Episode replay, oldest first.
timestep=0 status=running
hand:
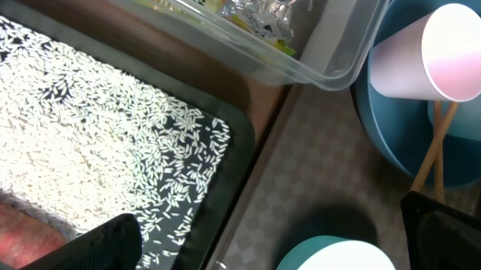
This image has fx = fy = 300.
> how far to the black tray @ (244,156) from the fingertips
6.5 inches from the fingertips.
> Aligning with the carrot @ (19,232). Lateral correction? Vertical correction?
Needs 6.3 inches left and 2.7 inches down to point at the carrot @ (19,232).
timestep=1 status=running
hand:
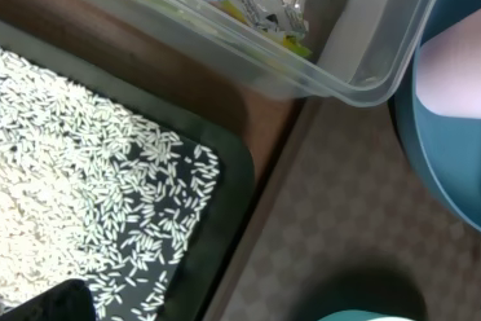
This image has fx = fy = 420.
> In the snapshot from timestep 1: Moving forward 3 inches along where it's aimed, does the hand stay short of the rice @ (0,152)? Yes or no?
yes
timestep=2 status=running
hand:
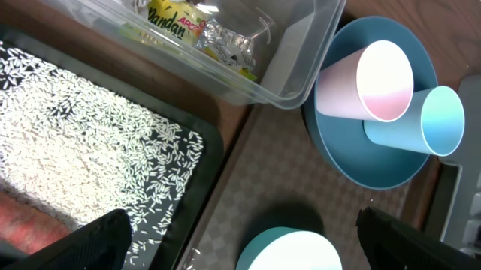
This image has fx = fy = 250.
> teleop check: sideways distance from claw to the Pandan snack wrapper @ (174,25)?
2.5 inches left, roughly.
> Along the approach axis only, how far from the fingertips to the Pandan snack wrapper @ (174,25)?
The Pandan snack wrapper @ (174,25): 7.3 inches.
